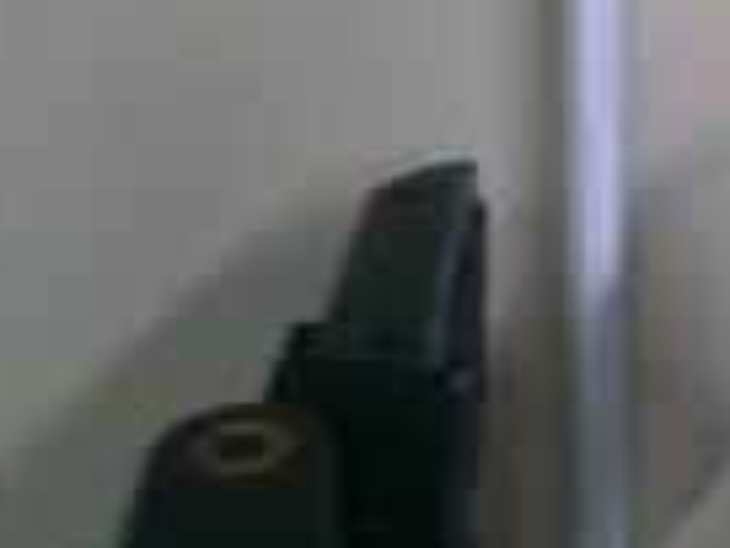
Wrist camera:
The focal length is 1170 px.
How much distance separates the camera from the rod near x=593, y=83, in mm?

Approx. 121 mm.

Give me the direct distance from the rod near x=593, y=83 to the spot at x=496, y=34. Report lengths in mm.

Approx. 11 mm.

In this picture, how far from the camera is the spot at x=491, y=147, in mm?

Approx. 120 mm.

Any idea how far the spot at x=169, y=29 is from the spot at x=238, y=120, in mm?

Approx. 12 mm.

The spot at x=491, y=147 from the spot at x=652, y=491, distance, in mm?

Approx. 38 mm.

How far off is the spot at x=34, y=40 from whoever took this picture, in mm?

Approx. 121 mm.

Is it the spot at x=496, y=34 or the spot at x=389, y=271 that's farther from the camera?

The spot at x=496, y=34.

